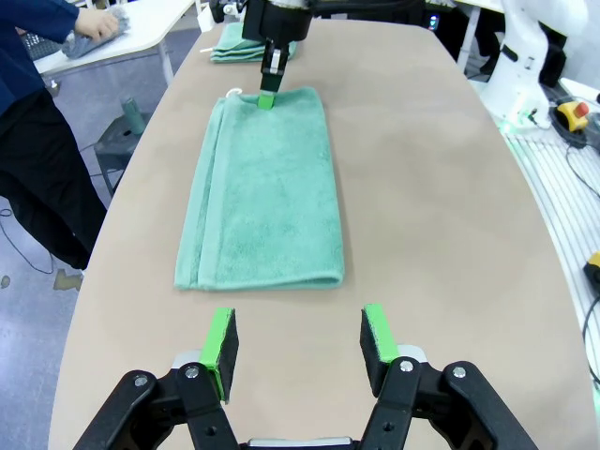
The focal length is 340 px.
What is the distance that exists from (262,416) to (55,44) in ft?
4.260

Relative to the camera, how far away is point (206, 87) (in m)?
0.574

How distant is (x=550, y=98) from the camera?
0.816m

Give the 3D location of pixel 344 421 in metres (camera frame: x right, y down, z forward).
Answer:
(0.040, 0.168, 0.267)

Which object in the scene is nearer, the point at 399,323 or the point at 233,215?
the point at 399,323

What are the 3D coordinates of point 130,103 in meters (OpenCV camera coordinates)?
(-0.650, -0.493, 1.143)

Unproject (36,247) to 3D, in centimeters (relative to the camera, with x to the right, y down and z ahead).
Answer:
(-139.9, 9.0, 142.9)

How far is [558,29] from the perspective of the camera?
0.483 meters

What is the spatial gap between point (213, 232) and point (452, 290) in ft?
0.903

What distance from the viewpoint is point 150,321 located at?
32.3 centimetres

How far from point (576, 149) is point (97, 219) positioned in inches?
55.80

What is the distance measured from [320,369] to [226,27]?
0.754 metres

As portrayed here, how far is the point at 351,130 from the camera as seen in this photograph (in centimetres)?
48.8

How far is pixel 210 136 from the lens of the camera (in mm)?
486

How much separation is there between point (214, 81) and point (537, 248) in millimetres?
602

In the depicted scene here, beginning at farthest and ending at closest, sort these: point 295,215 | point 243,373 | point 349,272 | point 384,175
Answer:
point 384,175 → point 295,215 → point 349,272 → point 243,373

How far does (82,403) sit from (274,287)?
24.2 cm

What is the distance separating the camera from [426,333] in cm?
31.2

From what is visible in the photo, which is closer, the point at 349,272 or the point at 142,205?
the point at 349,272

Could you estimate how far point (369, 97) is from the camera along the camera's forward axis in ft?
1.776

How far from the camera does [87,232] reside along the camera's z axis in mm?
895

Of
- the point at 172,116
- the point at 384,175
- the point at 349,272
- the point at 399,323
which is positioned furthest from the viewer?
the point at 172,116
